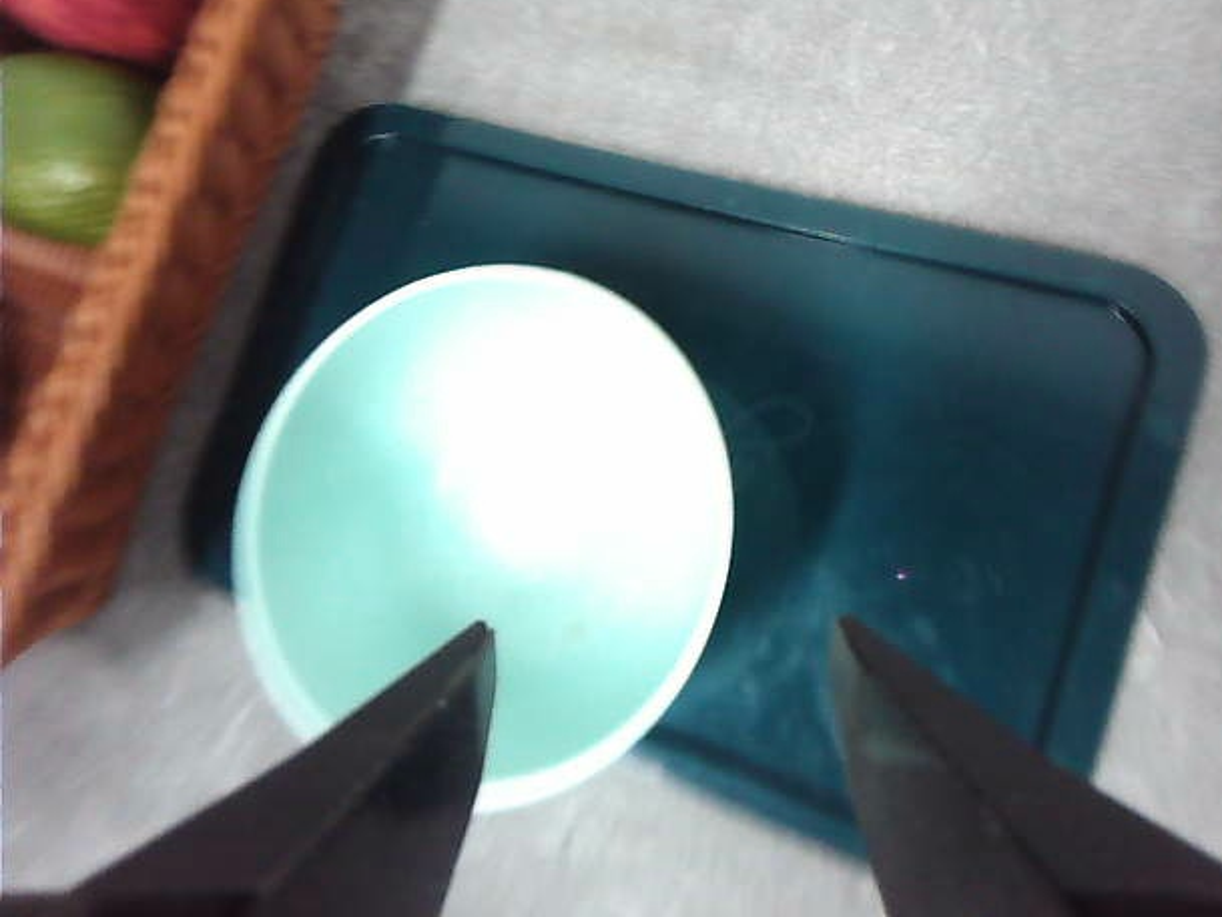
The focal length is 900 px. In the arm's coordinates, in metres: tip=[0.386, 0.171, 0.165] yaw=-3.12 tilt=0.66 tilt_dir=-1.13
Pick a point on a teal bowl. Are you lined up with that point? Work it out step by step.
Teal bowl: pixel (484, 518)
Where the gripper would land, going straight down: (799, 648)
Offset right in the picture: about -0.089 m
Offset up in the picture: about 0.036 m
Picture right, in the arm's axes = (cos(yaw), sin(yaw)) = (cos(-3.12), sin(-3.12)) = (-1.000, -0.022)
Picture up, in the arm's axes = (-sin(yaw), cos(yaw)) = (0.022, -1.000)
Move = offset right * picture right + offset up * picture up = -0.089 * (-1.000, -0.022) + 0.036 * (0.022, -1.000) = (0.090, -0.034) m
Goal = tip + move = (0.386, 0.171) + (0.090, -0.034) = (0.476, 0.137) m
Distance to move = sqrt(0.090^2 + (-0.034)^2) = 0.096 m
Lined up (within 0.02 m)? 0.096 >= 0.02, so no
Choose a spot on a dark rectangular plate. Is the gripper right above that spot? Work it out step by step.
Dark rectangular plate: pixel (964, 458)
Where the gripper would land, going straight down: (799, 648)
Offset right in the picture: about 0.045 m
Offset up in the picture: about 0.048 m
Picture right, in the arm's axes = (cos(yaw), sin(yaw)) = (cos(-3.12), sin(-3.12)) = (-1.000, -0.022)
Picture up, in the arm's axes = (-sin(yaw), cos(yaw)) = (0.022, -1.000)
Move = offset right * picture right + offset up * picture up = 0.045 * (-1.000, -0.022) + 0.048 * (0.022, -1.000) = (-0.044, -0.049) m
Goal = tip + move = (0.386, 0.171) + (-0.044, -0.049) = (0.342, 0.122) m
Distance to move = sqrt((-0.044)^2 + (-0.049)^2) = 0.066 m
Lined up (within 0.02 m)? 0.066 >= 0.02, so no
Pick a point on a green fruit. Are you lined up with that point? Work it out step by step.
Green fruit: pixel (71, 145)
Where the gripper would land, going straight down: (799, 648)
Offset right in the picture: about -0.192 m
Offset up in the picture: about 0.137 m
Picture right, in the arm's axes = (cos(yaw), sin(yaw)) = (cos(-3.12), sin(-3.12)) = (-1.000, -0.022)
Picture up, in the arm's axes = (-sin(yaw), cos(yaw)) = (0.022, -1.000)
Move = offset right * picture right + offset up * picture up = -0.192 * (-1.000, -0.022) + 0.137 * (0.022, -1.000) = (0.195, -0.133) m
Goal = tip + move = (0.386, 0.171) + (0.195, -0.133) = (0.581, 0.038) m
Distance to move = sqrt(0.195^2 + (-0.133)^2) = 0.236 m
Lined up (within 0.02 m)? 0.236 >= 0.02, so no
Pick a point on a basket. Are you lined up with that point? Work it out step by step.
Basket: pixel (141, 316)
Where the gripper would land, going straight down: (799, 648)
Offset right in the picture: about -0.168 m
Offset up in the picture: about 0.087 m
Picture right, in the arm's axes = (cos(yaw), sin(yaw)) = (cos(-3.12), sin(-3.12)) = (-1.000, -0.022)
Picture up, in the arm's axes = (-sin(yaw), cos(yaw)) = (0.022, -1.000)
Move = offset right * picture right + offset up * picture up = -0.168 * (-1.000, -0.022) + 0.087 * (0.022, -1.000) = (0.170, -0.083) m
Goal = tip + move = (0.386, 0.171) + (0.170, -0.083) = (0.556, 0.088) m
Distance to move = sqrt(0.170^2 + (-0.083)^2) = 0.189 m
Lined up (within 0.02 m)? 0.189 >= 0.02, so no
